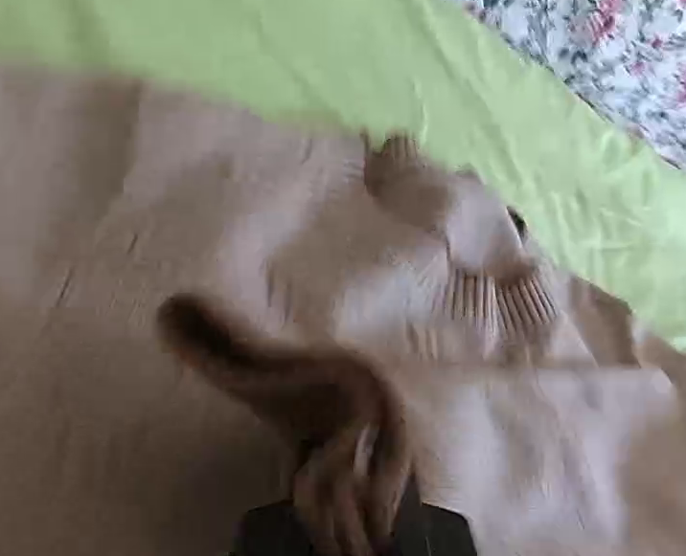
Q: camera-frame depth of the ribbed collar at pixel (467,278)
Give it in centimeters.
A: 28.0 cm
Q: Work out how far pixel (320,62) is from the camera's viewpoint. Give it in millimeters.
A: 319 mm
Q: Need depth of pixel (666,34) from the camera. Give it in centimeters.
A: 47.0 cm
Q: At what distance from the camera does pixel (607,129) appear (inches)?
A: 19.1 in
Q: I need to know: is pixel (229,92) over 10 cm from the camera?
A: yep
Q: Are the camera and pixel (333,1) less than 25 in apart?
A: yep
